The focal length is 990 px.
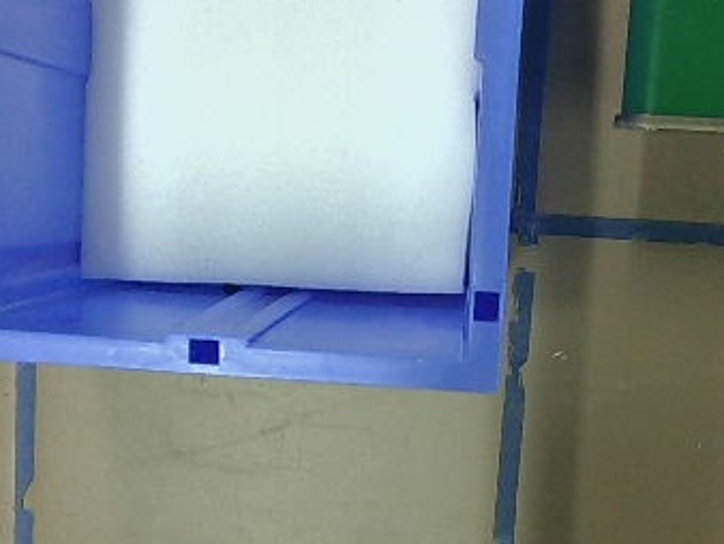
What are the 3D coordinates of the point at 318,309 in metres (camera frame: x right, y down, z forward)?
(-0.018, 0.016, 0.416)

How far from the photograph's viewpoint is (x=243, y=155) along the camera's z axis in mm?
442

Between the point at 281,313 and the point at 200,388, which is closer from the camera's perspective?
the point at 281,313

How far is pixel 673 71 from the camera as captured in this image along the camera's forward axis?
0.38 m

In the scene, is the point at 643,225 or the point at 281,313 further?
the point at 643,225

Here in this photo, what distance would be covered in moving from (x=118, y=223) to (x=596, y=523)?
0.26 meters

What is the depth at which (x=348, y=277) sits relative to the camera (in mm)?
439

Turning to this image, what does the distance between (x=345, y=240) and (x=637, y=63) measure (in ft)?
0.47

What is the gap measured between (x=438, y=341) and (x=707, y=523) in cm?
19.2

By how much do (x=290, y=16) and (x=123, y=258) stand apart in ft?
0.43

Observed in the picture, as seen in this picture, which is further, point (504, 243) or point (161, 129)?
point (161, 129)

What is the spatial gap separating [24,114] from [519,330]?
0.768 feet

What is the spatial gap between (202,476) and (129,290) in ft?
0.34

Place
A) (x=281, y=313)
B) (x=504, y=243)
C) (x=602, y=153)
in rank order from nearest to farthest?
(x=504, y=243) → (x=281, y=313) → (x=602, y=153)

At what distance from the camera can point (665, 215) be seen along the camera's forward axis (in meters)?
0.45

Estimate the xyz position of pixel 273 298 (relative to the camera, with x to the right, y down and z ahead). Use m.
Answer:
(-0.039, 0.012, 0.436)

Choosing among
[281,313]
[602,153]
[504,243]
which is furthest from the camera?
[602,153]

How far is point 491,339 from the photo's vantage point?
33.2 cm

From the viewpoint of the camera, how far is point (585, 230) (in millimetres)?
454

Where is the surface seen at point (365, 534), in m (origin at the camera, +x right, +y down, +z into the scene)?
(0.002, 0.129, 0.482)

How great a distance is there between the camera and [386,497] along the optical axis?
1.573ft

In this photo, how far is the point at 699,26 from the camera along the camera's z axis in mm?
376

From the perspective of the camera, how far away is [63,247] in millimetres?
435
